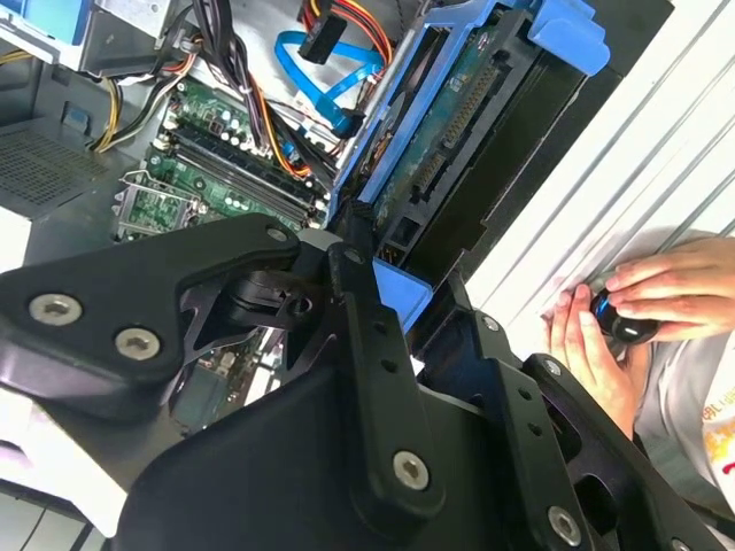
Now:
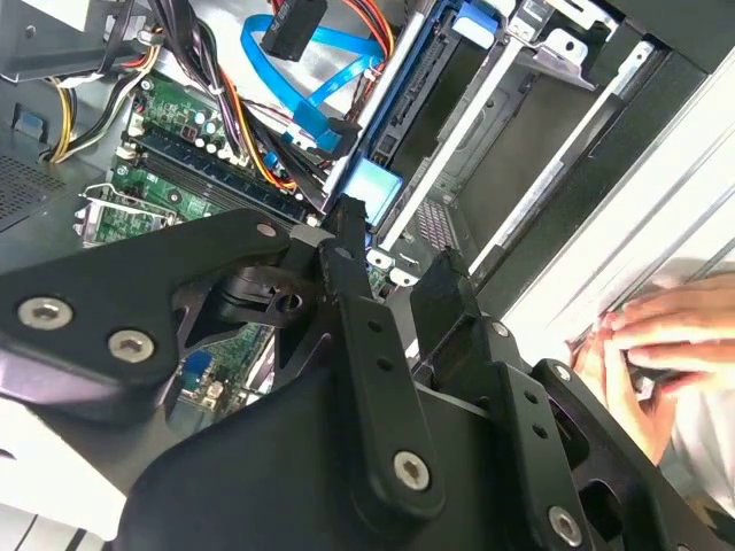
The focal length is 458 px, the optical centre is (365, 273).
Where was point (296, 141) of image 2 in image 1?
[307, 136]
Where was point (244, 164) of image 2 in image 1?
[262, 155]
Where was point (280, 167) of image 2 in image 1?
[296, 155]
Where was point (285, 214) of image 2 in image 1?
[296, 198]
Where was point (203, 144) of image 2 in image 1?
[228, 137]
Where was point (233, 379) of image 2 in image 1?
[244, 351]
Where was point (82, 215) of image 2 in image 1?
[120, 197]
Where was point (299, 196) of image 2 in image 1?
[308, 184]
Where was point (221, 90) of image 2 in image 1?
[249, 90]
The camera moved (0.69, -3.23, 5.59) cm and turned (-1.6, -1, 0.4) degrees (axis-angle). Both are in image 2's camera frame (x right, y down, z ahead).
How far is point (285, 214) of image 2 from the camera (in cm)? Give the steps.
Match in image 1: (296, 198)
Lens distortion: small
Corrected for the turn = (296, 198) rotated by (1.6, 1, -0.4) degrees = (303, 185)
Shift in y = 185 - 214 = -29 px
Pixels from centre = 185 - 273 = -88 px
Depth = (focal length × move down - pixels from centre × move ahead) / shift = (458 × (-3.23) - (-88) × 5.59) / (-29) = (-1479.34 - (-491.92)) / (-29) = -987.42 / (-29) = 34.0 cm
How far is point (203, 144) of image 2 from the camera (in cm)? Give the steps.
Match in image 1: (228, 137)
Lens distortion: small
Corrected for the turn = (228, 137) rotated by (1.6, 1, -0.4) degrees = (235, 125)
Shift in x = 235 - 203 = 32 px
Pixels from centre = 235 - 365 = -130 px
Depth = (focal length × move right - pixels from centre × move ahead) / shift = (458 × 0.69 - (-130) × 5.59) / 32 = (316.02 - (-726.7)) / 32 = 1042.72 / 32 = 32.6 cm
